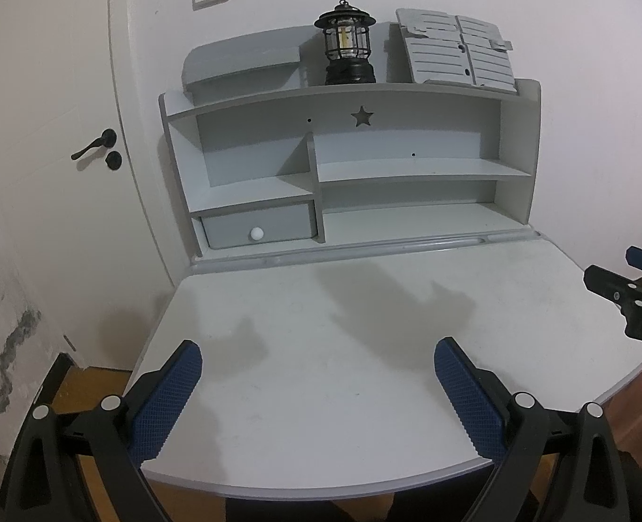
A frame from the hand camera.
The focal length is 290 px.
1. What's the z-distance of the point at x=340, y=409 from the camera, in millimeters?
267
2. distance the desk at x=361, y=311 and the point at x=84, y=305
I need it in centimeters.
107
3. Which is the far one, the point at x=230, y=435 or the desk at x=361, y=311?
desk at x=361, y=311
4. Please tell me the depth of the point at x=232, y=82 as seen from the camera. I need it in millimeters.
506
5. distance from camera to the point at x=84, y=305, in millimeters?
834
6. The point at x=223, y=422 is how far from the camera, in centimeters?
26
